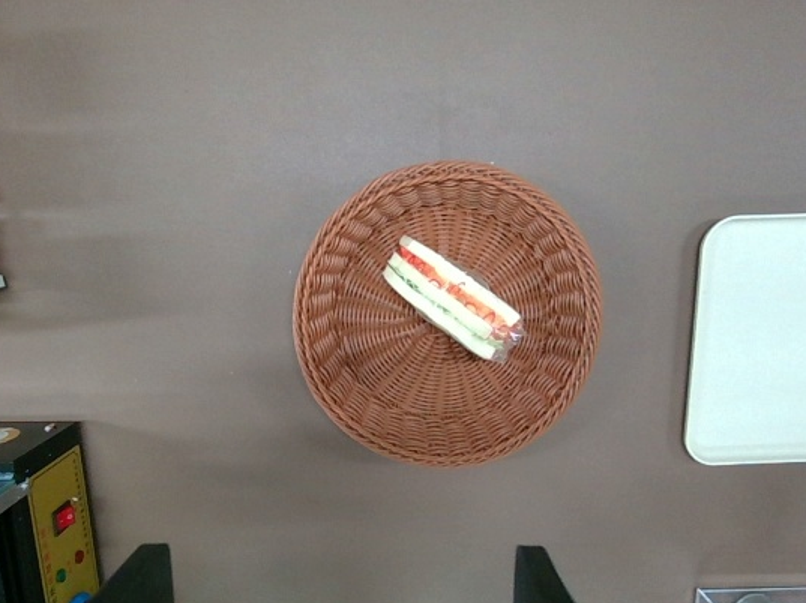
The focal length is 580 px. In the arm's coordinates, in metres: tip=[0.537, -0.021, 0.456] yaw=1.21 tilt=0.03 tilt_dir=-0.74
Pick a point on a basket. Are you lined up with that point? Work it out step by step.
Basket: pixel (398, 386)
Where the gripper would land: (382, 333)
Error right in the picture ~ 0.015 m
Error up in the picture ~ -0.055 m
Picture right, in the arm's axes = (cos(yaw), sin(yaw)) = (cos(1.21), sin(1.21)) = (0.353, 0.936)
Picture up, in the arm's axes = (-sin(yaw), cos(yaw)) = (-0.936, 0.353)
Move = error right * picture right + error up * picture up = 0.015 * (0.353, 0.936) + (-0.055) * (-0.936, 0.353) = (0.057, -0.005) m
Goal = tip + move = (0.537, -0.021) + (0.057, -0.005) = (0.594, -0.026) m
Distance to move = sqrt(0.057**2 + (-0.005)**2) = 0.057 m
Lined up (within 0.02 m)? 0.057 >= 0.02, so no
